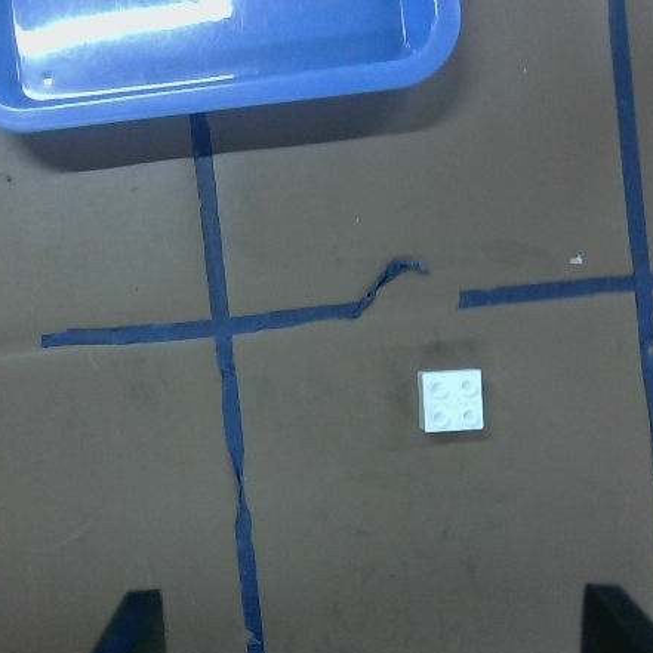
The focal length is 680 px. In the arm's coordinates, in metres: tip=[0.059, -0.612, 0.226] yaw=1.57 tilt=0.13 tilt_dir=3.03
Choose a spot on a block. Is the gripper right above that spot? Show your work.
Block: at (449, 393)
Spot straight below the gripper: (336, 474)
Gap right in the picture ~ 0.061 m
Gap up in the picture ~ 0.046 m
Picture right, in the arm's axes = (cos(yaw), sin(yaw)) = (cos(1.57), sin(1.57)) = (0.001, 1.000)
Picture up, in the arm's axes = (-sin(yaw), cos(yaw)) = (-1.000, 0.001)
Move = gap right * picture right + gap up * picture up = 0.061 * (0.001, 1.000) + 0.046 * (-1.000, 0.001) = (-0.046, 0.061) m
New position = tip + move = (0.059, -0.612) + (-0.046, 0.061) = (0.013, -0.551) m
Distance to move = sqrt((-0.046)**2 + 0.061**2) = 0.076 m
Lined up (within 0.02 m)? 0.076 >= 0.02, so no
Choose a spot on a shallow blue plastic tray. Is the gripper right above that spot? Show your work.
Shallow blue plastic tray: at (40, 65)
Spot straight below the gripper: (336, 474)
Gap right in the picture ~ -0.161 m
Gap up in the picture ~ 0.231 m
Picture right, in the arm's axes = (cos(yaw), sin(yaw)) = (cos(1.57), sin(1.57)) = (0.001, 1.000)
Picture up, in the arm's axes = (-sin(yaw), cos(yaw)) = (-1.000, 0.001)
Move = gap right * picture right + gap up * picture up = -0.161 * (0.001, 1.000) + 0.231 * (-1.000, 0.001) = (-0.231, -0.161) m
New position = tip + move = (0.059, -0.612) + (-0.231, -0.161) = (-0.172, -0.773) m
Distance to move = sqrt((-0.231)**2 + (-0.161)**2) = 0.282 m
Lined up (within 0.02 m)? 0.282 >= 0.02, so no
